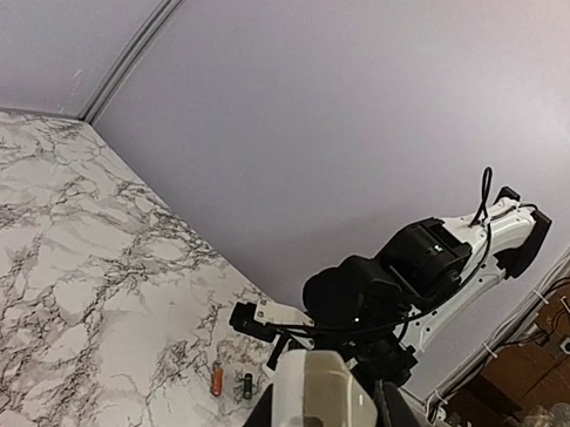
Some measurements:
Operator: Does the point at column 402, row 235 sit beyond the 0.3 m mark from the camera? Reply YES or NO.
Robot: YES
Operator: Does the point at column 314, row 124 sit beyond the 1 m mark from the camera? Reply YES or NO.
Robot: NO
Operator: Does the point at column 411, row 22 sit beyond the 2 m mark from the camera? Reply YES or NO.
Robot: NO
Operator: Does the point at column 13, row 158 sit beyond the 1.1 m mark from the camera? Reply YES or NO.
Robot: NO
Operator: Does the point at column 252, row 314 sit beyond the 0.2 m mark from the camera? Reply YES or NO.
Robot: YES
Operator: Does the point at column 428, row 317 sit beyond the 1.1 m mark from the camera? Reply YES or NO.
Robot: NO
